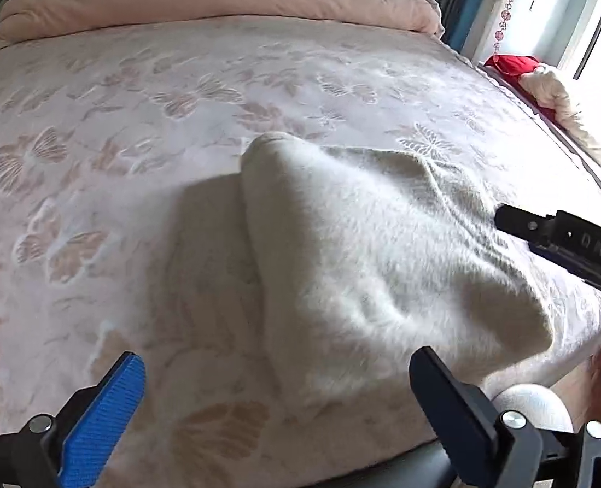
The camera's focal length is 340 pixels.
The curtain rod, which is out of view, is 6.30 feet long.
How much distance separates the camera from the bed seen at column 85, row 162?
12.7 inches
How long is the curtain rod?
The curtain rod is 6.30 feet long.
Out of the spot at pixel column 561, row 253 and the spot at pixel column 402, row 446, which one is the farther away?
the spot at pixel column 402, row 446
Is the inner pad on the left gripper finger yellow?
No, it's blue.
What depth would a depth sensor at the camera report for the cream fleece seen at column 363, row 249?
9.8 inches
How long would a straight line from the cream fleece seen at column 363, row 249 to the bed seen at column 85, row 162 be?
12.5 inches
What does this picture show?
A pale, fuzzy piece of cloth lies on a bed, with dark gripper fingers in the foreground.
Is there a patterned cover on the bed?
Yes, there is.
